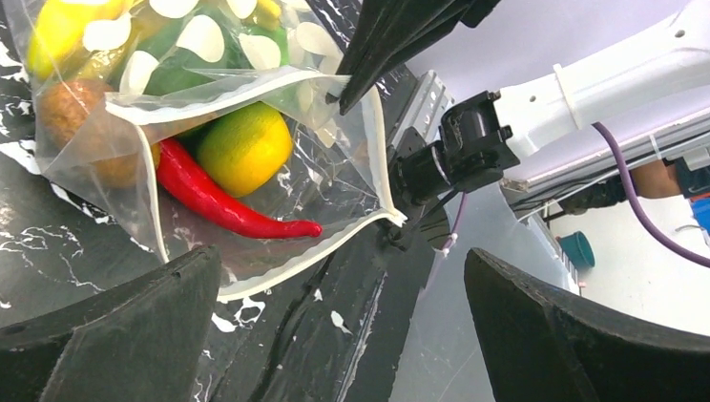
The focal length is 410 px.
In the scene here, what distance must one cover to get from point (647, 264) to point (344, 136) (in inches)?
120.14

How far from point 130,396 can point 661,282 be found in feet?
10.23

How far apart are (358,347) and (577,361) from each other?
31.8 centimetres

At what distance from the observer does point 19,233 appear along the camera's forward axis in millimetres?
222

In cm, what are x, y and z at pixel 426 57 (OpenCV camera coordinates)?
(12.4, -25.1, 72.7)

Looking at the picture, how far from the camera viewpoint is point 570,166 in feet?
2.42

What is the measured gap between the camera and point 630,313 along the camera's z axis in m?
2.48

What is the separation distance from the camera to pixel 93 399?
7.5 cm

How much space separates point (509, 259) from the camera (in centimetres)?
69.6

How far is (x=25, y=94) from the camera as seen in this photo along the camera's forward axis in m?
0.25

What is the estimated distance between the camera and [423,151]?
1.624ft

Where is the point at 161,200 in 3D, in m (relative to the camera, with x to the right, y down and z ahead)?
(-0.136, -0.001, 0.288)

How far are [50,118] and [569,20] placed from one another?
2.214ft

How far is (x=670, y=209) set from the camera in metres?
2.77

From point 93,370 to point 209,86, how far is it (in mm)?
128

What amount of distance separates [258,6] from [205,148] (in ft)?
0.34

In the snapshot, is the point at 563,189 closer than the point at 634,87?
No

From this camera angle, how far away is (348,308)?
388 mm

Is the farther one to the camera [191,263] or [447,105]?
[447,105]

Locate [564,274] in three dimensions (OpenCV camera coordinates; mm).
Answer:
(449, 158, 885)

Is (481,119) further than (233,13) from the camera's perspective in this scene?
Yes

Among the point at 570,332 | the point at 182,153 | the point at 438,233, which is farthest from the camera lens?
the point at 438,233

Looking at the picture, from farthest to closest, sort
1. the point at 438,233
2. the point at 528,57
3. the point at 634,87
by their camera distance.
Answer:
the point at 528,57 > the point at 438,233 > the point at 634,87
